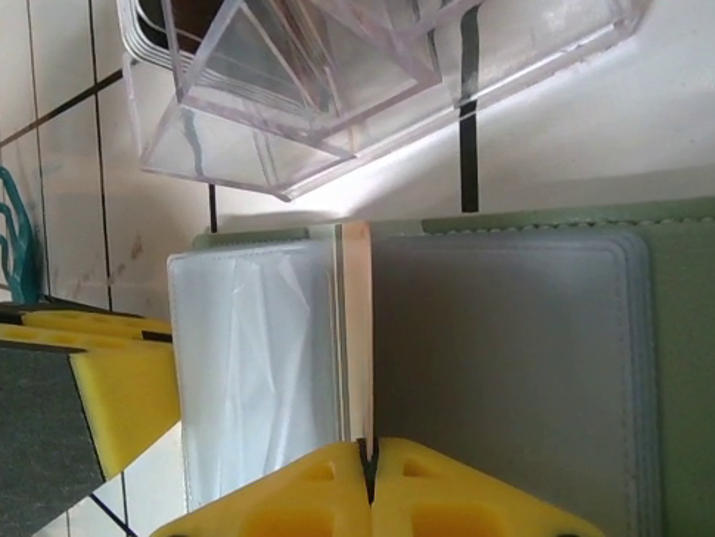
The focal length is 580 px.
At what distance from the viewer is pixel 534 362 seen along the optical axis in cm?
10.0

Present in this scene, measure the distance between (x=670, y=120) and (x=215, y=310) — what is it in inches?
4.49

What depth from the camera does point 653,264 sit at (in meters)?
0.085

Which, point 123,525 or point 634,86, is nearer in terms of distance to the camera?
point 634,86

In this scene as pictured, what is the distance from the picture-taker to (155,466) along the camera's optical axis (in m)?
0.237

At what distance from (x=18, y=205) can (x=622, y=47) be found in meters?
0.354

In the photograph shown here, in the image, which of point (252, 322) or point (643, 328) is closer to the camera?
point (643, 328)

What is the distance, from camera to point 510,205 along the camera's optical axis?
10.3 cm

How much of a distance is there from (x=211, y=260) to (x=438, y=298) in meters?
0.067

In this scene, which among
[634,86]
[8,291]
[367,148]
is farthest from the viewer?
[8,291]

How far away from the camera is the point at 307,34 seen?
7.4cm

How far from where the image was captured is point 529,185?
0.100m

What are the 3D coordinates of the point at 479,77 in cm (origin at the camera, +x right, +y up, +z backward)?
(2.2, 3.5, -10.5)

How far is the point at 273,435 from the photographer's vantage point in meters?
0.146

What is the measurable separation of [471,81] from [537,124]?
1.7cm

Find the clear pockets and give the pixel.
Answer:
[257,357]

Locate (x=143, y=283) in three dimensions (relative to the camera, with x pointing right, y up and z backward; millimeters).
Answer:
(-84, -6, -229)

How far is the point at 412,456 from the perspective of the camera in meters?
0.083

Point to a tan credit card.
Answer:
(357, 313)
